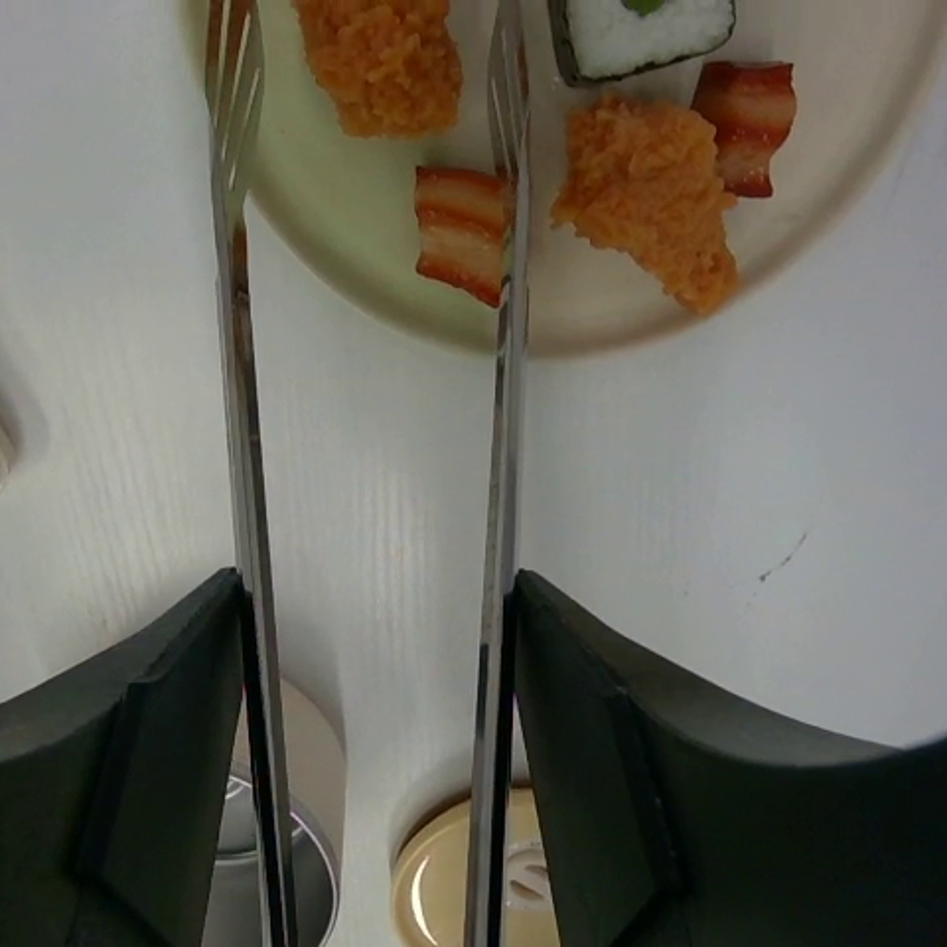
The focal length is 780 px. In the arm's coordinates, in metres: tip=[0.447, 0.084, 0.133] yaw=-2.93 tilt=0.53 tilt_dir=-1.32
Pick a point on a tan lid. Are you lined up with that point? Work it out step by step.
Tan lid: pixel (437, 857)
Where the gripper would land: (389, 418)
Gap right in the picture ≈ 0.019 m
Gap up in the picture ≈ -0.194 m
Picture right, in the arm's axes = (cos(yaw), sin(yaw)) = (cos(-2.93), sin(-2.93)) = (-0.978, -0.210)
Picture up, in the arm's axes = (-sin(yaw), cos(yaw)) = (0.210, -0.978)
Move = gap right × picture right + gap up × picture up = 0.019 × (-0.978, -0.210) + (-0.194) × (0.210, -0.978) = (-0.059, 0.186) m
New position = tip + move = (0.447, 0.084) + (-0.059, 0.186) = (0.388, 0.270) m
Length of the move = √((-0.059)² + 0.186²) = 0.195 m
Lined up (within 0.02 m)? 0.195 ≥ 0.02, so no
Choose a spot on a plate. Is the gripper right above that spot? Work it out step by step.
Plate: pixel (334, 192)
Where the gripper would land: (389, 418)
Gap right in the picture ≈ -0.015 m
Gap up in the picture ≈ 0.073 m
Picture right, in the arm's axes = (cos(yaw), sin(yaw)) = (cos(-2.93), sin(-2.93)) = (-0.978, -0.210)
Picture up, in the arm's axes = (-sin(yaw), cos(yaw)) = (0.210, -0.978)
Move = gap right × picture right + gap up × picture up = -0.015 × (-0.978, -0.210) + 0.073 × (0.210, -0.978) = (0.030, -0.068) m
New position = tip + move = (0.447, 0.084) + (0.030, -0.068) = (0.477, 0.016) m
Length of the move = √(0.030² + (-0.068)²) = 0.074 m
Lined up (within 0.02 m)? 0.074 ≥ 0.02, so no
